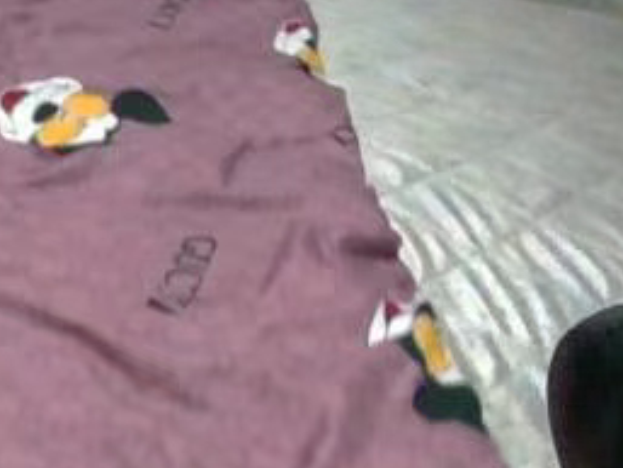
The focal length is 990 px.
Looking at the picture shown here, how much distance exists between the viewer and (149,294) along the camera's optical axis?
55.3 cm

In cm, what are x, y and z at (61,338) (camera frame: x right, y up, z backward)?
(-13.0, -5.4, -49.9)

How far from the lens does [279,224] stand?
0.655m

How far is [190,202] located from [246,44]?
0.325 meters

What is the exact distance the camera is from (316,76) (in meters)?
0.964

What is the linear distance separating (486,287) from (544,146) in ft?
1.018

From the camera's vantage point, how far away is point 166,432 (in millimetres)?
457

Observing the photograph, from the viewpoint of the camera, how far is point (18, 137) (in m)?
0.698

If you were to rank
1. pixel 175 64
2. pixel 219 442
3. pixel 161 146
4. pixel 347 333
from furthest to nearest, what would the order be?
pixel 175 64, pixel 161 146, pixel 347 333, pixel 219 442

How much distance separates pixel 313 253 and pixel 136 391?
18.4cm

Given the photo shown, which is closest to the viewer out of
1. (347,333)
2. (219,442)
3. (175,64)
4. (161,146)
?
(219,442)

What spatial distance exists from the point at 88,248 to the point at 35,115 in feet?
0.616

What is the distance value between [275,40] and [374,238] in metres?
0.373

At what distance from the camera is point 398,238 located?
684mm

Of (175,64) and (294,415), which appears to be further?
(175,64)

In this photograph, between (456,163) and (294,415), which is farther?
(456,163)

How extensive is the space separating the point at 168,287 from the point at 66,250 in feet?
0.217

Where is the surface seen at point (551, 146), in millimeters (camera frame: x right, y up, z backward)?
(222, 80, -972)

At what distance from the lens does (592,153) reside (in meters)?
0.986

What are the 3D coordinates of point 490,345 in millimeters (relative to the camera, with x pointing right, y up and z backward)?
(110, -70, -632)

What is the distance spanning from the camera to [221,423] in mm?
470

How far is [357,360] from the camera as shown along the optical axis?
1.755ft
